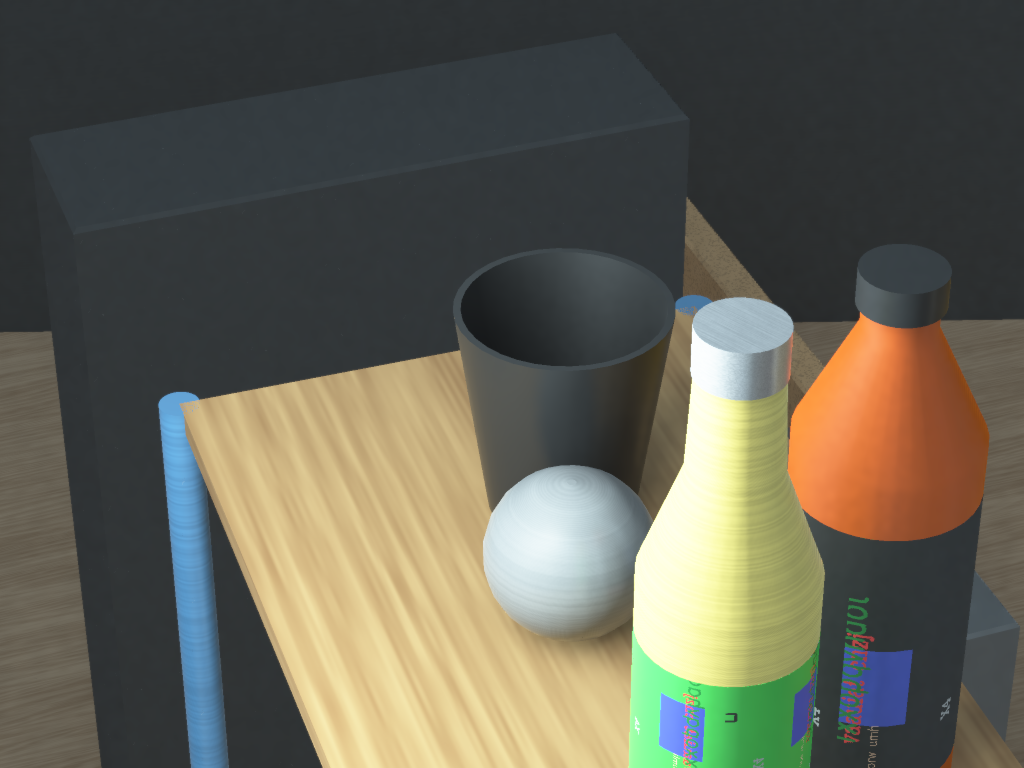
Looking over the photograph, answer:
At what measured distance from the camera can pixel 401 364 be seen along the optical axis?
123.2cm

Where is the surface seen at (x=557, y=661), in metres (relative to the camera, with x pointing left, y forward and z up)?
(-0.017, 1.069, -0.105)

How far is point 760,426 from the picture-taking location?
0.84m

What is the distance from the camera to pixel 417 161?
102.34 inches

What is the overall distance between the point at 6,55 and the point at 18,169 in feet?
0.56

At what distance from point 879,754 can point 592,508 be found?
0.14 meters

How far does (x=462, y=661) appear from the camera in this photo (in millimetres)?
1069

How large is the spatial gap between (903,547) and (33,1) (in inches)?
111.95

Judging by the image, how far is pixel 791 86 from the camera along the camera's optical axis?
371.1cm

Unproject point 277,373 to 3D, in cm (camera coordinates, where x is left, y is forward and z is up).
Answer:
(22.1, 266.4, 1.0)

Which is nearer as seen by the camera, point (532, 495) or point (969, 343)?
point (532, 495)

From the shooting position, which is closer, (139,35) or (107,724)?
(107,724)

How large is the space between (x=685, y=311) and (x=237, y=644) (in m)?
1.63

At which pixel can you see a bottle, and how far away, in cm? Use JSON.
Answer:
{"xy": [729, 568], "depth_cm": 86.4}

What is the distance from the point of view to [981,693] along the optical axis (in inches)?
117.24

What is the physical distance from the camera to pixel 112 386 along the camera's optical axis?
260.7 cm

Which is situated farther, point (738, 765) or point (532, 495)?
point (532, 495)

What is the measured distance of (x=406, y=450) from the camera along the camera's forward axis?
1180mm
